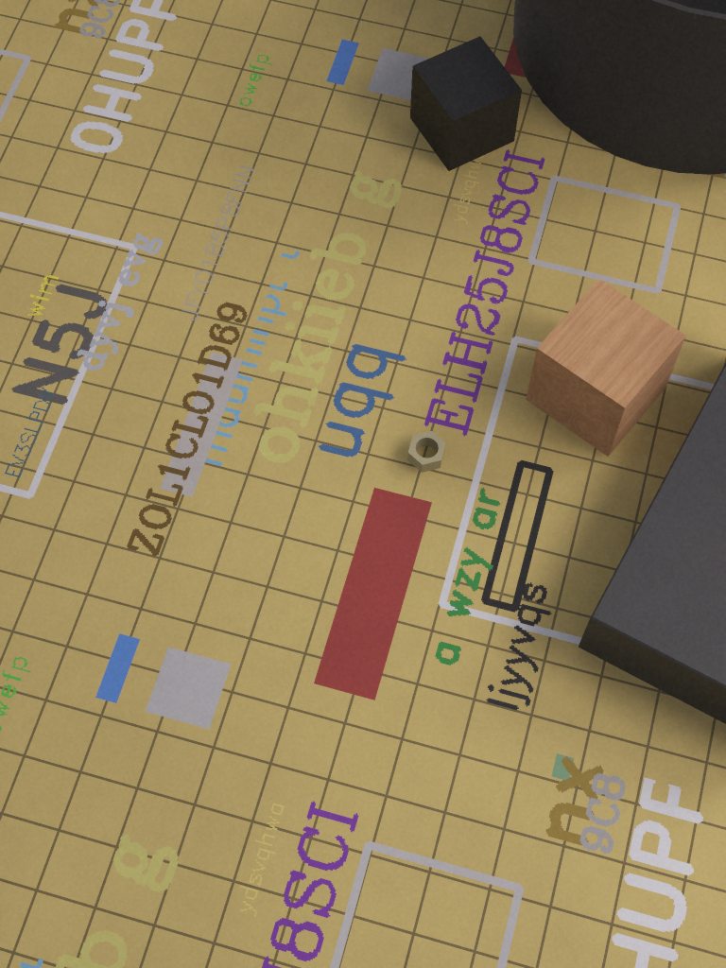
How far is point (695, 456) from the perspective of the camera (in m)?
0.65

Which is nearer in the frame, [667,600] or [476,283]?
[667,600]

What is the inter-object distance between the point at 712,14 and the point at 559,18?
0.291 feet

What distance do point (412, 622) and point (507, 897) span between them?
4.98 inches

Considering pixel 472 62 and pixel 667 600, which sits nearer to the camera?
pixel 667 600

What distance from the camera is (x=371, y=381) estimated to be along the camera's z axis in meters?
0.71

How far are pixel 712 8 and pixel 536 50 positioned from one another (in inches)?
4.65

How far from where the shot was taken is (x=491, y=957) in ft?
1.95

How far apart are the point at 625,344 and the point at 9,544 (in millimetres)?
297

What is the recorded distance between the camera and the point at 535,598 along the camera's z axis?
2.169 ft

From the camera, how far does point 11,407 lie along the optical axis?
2.305ft

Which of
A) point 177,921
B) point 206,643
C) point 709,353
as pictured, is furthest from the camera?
point 709,353

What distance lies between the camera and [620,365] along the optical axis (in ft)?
2.16

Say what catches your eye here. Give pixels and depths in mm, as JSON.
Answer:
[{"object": "block", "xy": [603, 366], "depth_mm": 657}]

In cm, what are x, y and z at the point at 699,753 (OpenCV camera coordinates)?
(14.5, 11.7, 63.1)

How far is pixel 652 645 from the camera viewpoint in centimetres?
61.1

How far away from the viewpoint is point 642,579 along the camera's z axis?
2.045 feet

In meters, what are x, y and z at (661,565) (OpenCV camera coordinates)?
(0.128, 0.035, 0.626)
